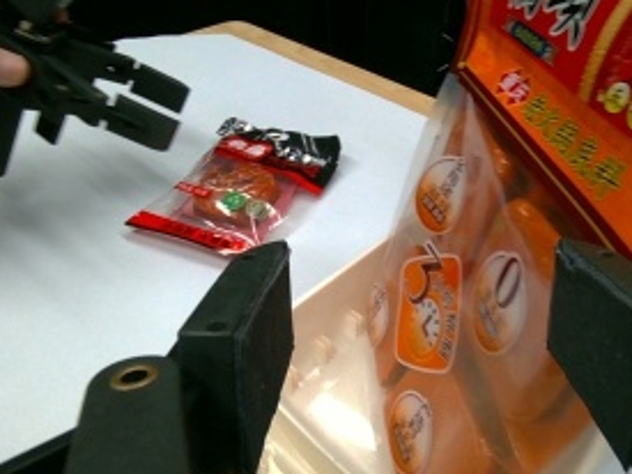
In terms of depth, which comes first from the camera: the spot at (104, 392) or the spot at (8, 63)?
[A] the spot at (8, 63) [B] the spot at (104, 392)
B
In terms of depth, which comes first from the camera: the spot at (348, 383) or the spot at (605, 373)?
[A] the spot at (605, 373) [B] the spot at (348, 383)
A
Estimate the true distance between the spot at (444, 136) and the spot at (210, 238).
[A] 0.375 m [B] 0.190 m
B
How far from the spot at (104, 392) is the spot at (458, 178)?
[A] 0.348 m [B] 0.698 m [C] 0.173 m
C
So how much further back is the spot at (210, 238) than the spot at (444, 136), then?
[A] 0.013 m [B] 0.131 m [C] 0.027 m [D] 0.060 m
B
